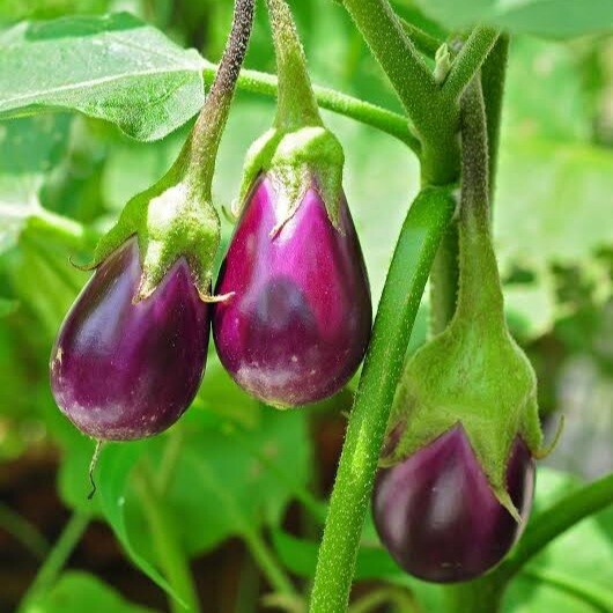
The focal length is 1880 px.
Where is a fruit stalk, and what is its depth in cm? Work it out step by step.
Location: (475, 220)
Edges: (473, 79), (480, 319)
Apparent size = √((480 − 473)² + (319 − 79)²) = 240 px
Real size ≈ 7.0 cm
Distance from the camera = focal length × real size ÷ apparent size = 1880 × 7.0 ÷ 240 = 54.8 cm
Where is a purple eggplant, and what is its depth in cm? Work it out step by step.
Location: (292, 301)
Edges: (268, 178), (292, 405)
Apparent size = √((292 − 268)² + (405 − 178)²) = 228 px
Real size ≈ 6.0 cm
Distance from the camera = focal length × real size ÷ apparent size = 1880 × 6.0 ÷ 228 = 49.5 cm
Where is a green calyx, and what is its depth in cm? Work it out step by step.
Location: (472, 344)
Edges: (475, 80), (496, 496)
Apparent size = √((496 − 475)² + (496 − 80)²) = 417 px
Real size ≈ 12.3 cm
Distance from the camera = focal length × real size ÷ apparent size = 1880 × 12.3 ÷ 417 = 55.5 cm
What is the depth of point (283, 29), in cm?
50.9
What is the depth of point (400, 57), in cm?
51.6
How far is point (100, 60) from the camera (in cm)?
57.1
